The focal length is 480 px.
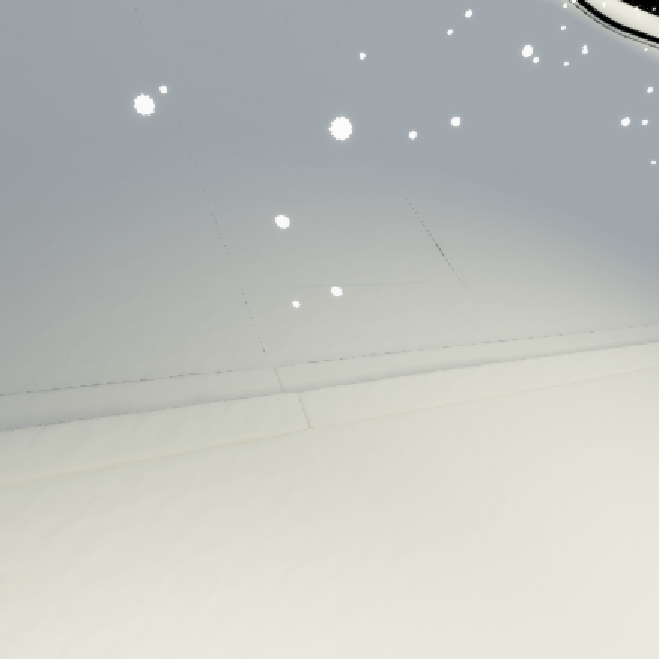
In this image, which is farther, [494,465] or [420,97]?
[420,97]

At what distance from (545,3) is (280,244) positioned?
70.3 feet

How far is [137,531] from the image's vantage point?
2.76 m

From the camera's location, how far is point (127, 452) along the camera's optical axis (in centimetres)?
301

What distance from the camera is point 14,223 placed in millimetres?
4194

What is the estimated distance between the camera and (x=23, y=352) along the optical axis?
346 cm

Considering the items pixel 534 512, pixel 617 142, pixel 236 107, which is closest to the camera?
pixel 534 512

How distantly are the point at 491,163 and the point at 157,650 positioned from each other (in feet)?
29.4

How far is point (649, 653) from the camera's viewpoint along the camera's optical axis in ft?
12.0

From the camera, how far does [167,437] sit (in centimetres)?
319

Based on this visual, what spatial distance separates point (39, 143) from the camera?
16.3 ft

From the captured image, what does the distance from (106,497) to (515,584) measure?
301 centimetres

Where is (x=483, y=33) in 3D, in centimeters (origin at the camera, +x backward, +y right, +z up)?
(-1458, 417, 810)

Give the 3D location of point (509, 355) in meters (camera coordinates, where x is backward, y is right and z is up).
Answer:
(-5.63, 2.00, -0.33)

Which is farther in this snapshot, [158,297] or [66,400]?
[158,297]

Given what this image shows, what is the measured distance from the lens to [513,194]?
339 inches

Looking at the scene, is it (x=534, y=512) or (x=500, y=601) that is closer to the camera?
(x=500, y=601)

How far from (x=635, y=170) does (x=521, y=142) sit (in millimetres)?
3477

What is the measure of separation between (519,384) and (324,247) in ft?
8.49

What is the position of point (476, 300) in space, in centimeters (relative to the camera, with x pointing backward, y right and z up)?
(-623, 179, 33)

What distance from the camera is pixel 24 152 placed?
480 centimetres

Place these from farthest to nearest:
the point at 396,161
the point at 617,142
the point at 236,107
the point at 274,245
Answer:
the point at 617,142 > the point at 396,161 > the point at 236,107 > the point at 274,245

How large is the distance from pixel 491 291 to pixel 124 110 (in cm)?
510
